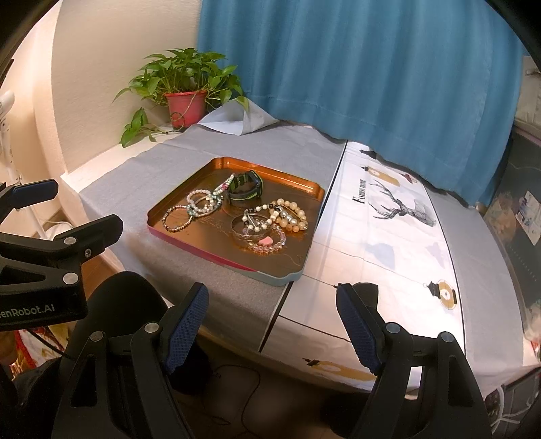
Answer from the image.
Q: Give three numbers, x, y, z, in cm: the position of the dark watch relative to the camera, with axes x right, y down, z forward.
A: [-6.1, -6.1, 35.4]
